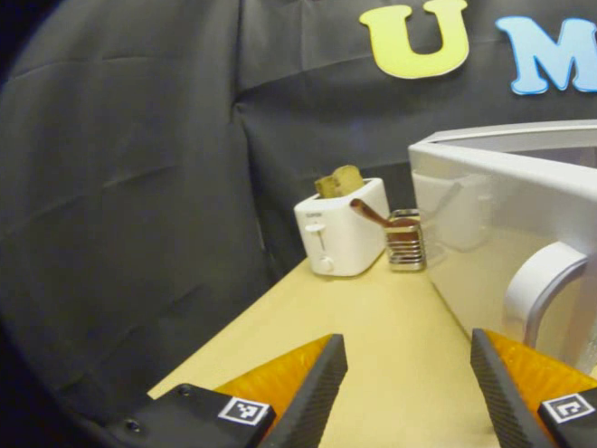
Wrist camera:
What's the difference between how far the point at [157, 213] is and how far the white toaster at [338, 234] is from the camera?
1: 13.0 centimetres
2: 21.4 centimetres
2
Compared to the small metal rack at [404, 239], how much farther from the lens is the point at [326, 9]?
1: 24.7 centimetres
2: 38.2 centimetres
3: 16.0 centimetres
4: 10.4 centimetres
1
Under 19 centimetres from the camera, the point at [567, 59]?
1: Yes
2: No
2
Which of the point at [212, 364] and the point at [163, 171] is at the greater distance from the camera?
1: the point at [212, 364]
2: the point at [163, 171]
2
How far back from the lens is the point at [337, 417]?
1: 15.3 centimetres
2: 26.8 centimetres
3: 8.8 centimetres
2
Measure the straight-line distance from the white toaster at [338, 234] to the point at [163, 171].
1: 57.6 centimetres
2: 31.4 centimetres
1
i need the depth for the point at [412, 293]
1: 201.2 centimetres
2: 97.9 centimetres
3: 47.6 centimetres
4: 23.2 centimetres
3
